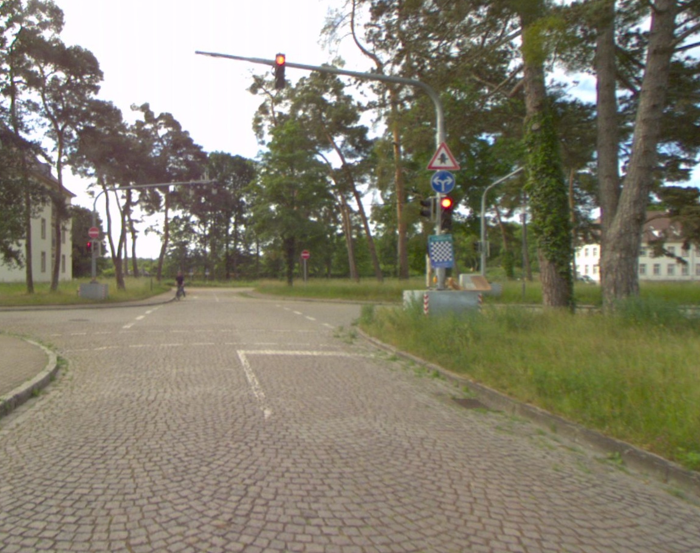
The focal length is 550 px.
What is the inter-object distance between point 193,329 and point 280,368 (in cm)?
725

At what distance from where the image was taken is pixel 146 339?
13.5m

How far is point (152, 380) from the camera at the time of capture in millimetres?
8233

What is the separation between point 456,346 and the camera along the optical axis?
1068 centimetres

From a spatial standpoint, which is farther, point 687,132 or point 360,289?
point 360,289

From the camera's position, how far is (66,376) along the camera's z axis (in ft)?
28.3

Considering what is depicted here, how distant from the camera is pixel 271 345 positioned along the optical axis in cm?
1283

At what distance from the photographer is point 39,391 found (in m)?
7.01

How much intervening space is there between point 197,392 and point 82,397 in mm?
1674

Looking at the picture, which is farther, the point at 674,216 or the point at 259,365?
the point at 674,216

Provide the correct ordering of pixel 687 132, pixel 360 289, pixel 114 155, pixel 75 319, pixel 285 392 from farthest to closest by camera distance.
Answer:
pixel 360 289
pixel 114 155
pixel 687 132
pixel 75 319
pixel 285 392

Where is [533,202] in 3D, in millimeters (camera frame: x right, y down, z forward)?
(4520, -1981, 16808)

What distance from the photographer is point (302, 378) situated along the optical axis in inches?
352

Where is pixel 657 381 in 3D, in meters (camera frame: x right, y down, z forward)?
(3.56, 1.31, 8.16)

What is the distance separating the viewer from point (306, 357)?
11.3 metres

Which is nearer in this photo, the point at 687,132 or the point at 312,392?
the point at 312,392

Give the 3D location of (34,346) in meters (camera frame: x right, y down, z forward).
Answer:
(-7.93, 1.77, 12.40)

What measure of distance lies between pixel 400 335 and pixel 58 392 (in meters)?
7.53

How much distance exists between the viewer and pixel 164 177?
34387 mm

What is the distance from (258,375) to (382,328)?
20.3 ft

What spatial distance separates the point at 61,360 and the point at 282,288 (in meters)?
33.9

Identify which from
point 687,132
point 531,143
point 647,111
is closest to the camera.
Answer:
point 647,111

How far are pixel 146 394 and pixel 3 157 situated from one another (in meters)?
23.5
